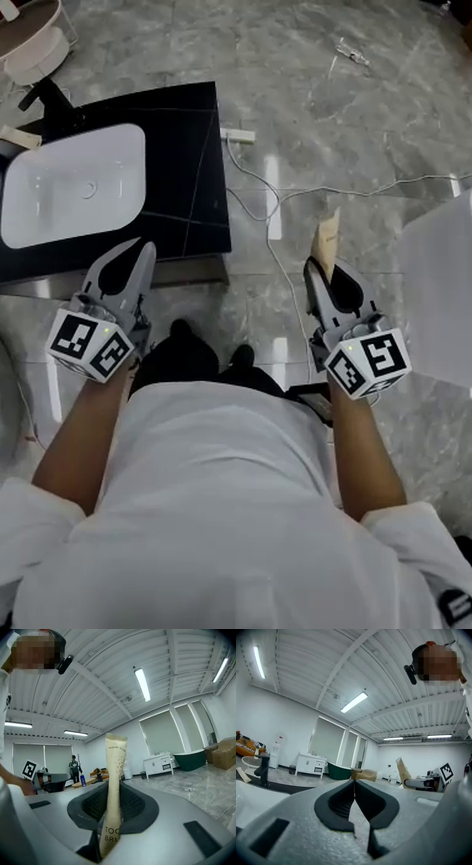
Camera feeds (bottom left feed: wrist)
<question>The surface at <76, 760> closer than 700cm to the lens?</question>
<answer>yep</answer>
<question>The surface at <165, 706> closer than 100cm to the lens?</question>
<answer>nope</answer>
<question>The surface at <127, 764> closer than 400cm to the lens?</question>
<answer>yep</answer>
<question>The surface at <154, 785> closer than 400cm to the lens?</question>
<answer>yep</answer>
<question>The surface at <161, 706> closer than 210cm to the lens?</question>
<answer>nope</answer>
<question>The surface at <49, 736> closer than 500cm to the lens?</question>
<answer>yep</answer>
